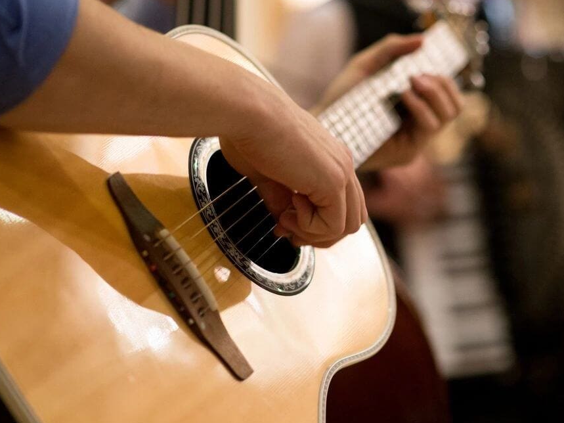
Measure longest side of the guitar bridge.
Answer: approx. 16 cm
